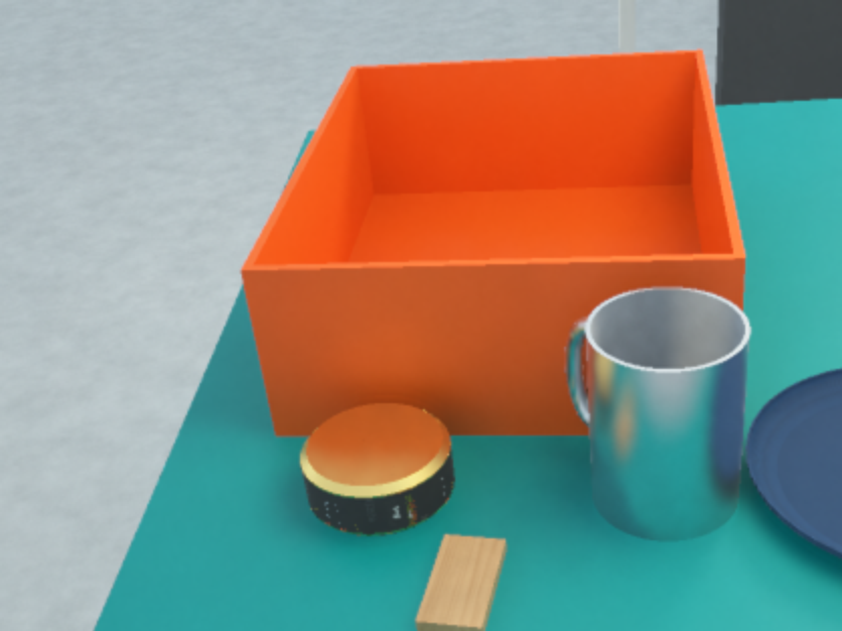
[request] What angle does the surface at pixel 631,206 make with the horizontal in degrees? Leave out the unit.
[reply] 0
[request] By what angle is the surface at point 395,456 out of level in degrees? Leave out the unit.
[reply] 0
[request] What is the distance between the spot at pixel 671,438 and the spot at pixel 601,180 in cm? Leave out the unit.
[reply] 44
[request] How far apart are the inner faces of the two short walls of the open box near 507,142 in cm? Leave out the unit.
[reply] 33
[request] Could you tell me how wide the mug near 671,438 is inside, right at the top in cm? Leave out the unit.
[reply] 8
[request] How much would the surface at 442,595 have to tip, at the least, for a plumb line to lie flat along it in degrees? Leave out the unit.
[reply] 90
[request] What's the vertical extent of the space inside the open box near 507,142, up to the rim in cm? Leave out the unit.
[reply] 11
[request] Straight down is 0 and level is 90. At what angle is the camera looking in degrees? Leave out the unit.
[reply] 60
